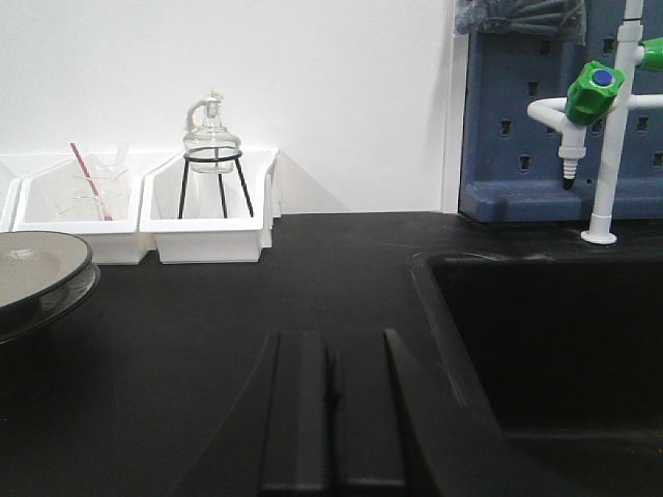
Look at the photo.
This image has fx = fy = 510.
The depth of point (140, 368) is 457 mm.
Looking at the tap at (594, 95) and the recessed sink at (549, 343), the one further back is the recessed sink.
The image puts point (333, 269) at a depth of 652 mm.
